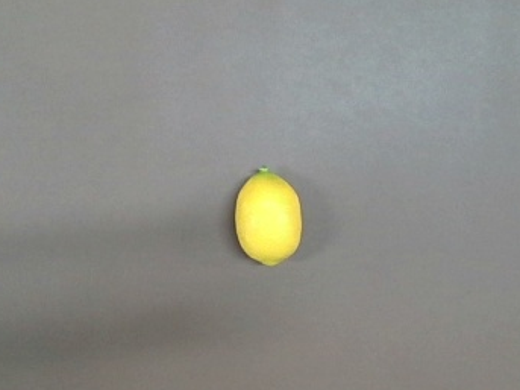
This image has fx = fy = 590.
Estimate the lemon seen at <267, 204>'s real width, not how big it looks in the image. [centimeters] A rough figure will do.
6 centimeters
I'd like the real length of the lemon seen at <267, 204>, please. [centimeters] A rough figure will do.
9 centimeters
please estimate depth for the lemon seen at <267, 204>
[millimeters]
528 millimeters
